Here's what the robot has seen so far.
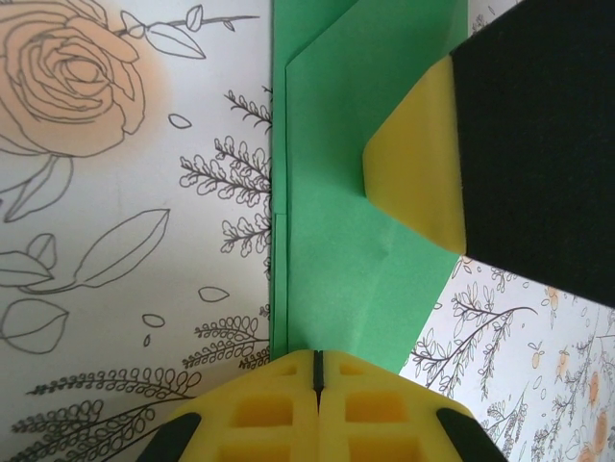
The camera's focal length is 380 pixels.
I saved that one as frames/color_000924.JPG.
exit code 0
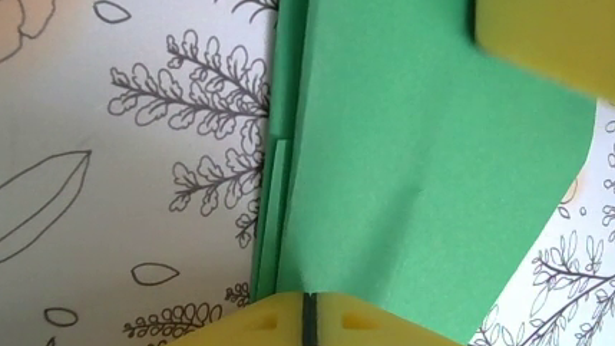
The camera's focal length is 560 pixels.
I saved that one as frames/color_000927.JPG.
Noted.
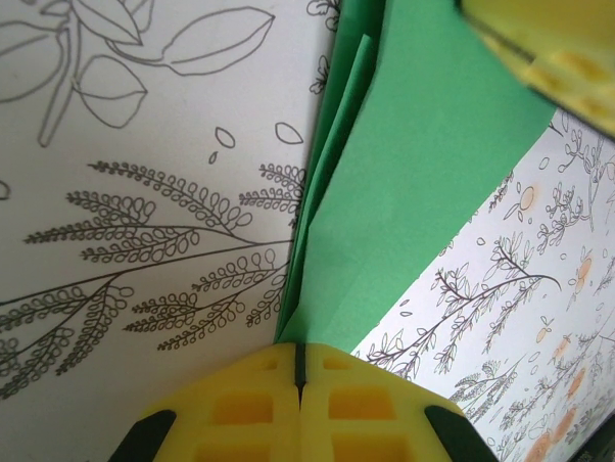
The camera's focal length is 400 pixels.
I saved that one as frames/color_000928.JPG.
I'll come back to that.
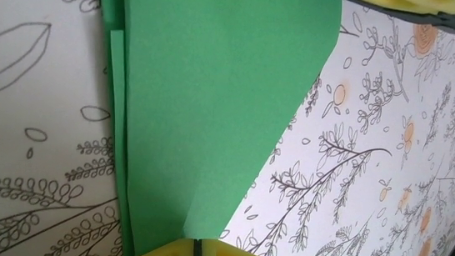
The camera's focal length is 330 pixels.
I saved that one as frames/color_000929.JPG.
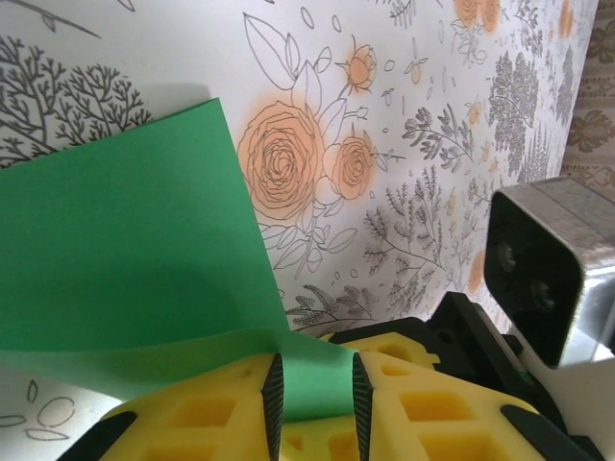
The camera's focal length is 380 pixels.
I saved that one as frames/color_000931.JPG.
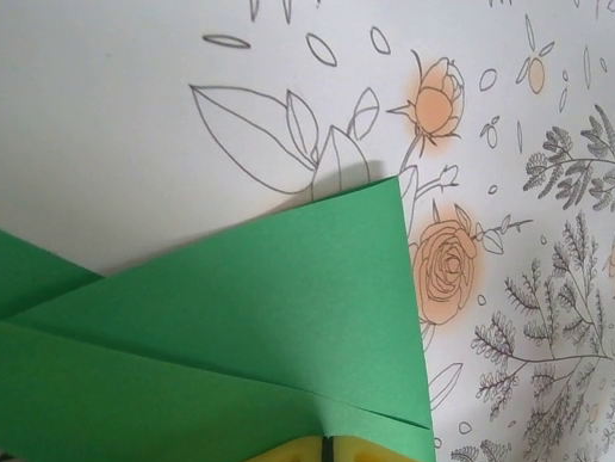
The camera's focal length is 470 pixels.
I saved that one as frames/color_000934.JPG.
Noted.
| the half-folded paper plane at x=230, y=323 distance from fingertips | 37 mm |
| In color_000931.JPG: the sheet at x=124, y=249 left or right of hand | left |
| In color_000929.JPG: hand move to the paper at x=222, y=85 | right: 7 mm / up: 45 mm / forward: 16 mm |
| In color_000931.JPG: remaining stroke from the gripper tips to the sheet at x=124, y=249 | 7 mm |
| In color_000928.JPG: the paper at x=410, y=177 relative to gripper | right: 28 mm / up: 38 mm / forward: 24 mm |
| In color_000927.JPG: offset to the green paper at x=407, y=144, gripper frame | right: 18 mm / up: 23 mm / forward: 20 mm |
